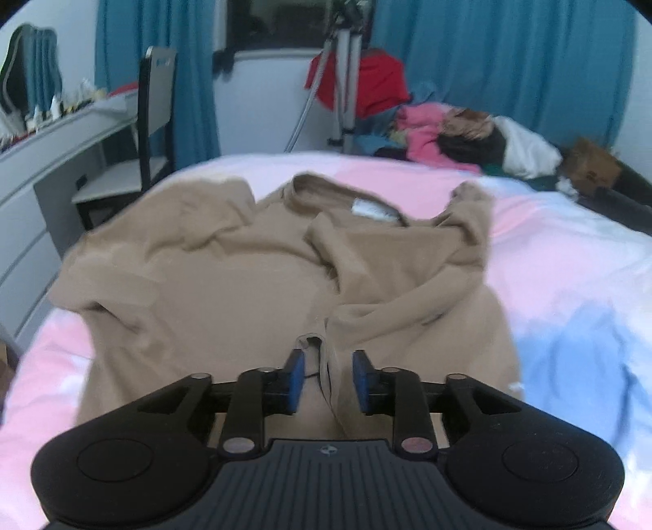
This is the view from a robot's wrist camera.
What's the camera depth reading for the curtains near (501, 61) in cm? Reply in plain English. The range from the camera to the curtains near (501, 61) is 98.9 cm.
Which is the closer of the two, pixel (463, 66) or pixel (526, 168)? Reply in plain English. Between pixel (463, 66) and pixel (526, 168), the one closer to the camera is pixel (526, 168).
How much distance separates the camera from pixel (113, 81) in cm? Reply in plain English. The estimated depth of pixel (113, 81) from the camera is 103.1 cm.
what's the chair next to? the white vanity desk
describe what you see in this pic A black two-jaw gripper faces a tan garment spread on a pastel pink, white and blue bed, with a white vanity, a chair, a pile of clothes and blue curtains behind.
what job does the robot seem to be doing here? It looks like it's about to handle or fold a garment laid out on the bed.
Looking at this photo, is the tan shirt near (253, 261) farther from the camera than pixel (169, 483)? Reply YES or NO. YES
